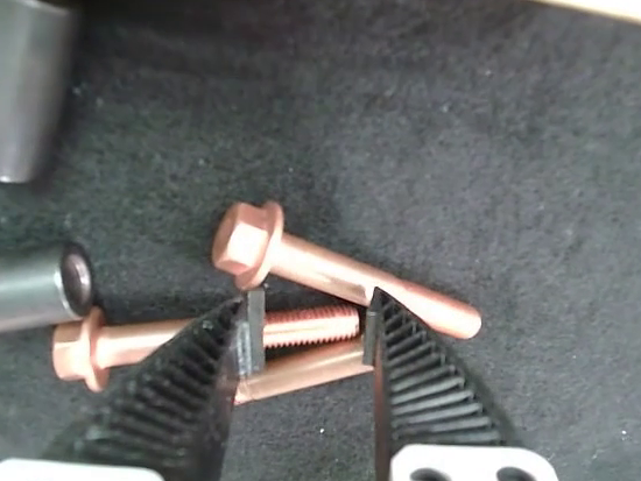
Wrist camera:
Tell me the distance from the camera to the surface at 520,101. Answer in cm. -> 12.3
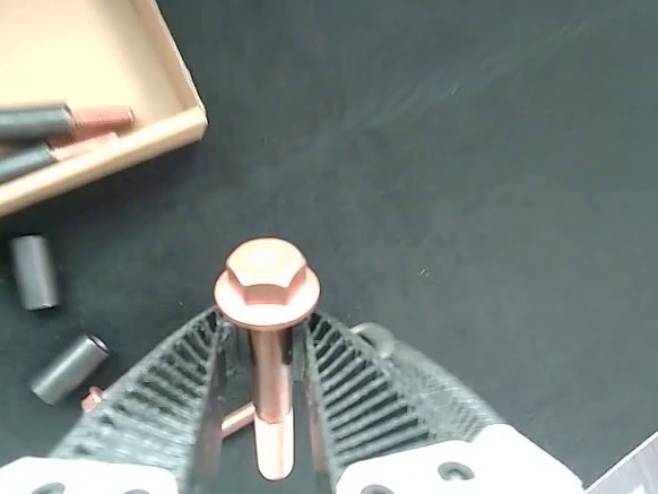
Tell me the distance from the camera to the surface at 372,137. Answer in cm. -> 31.4
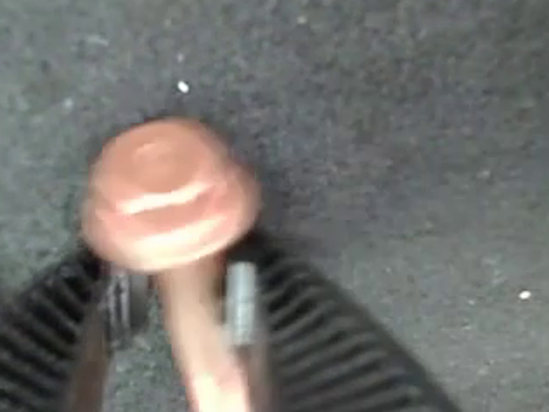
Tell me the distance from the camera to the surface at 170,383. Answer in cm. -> 15.1
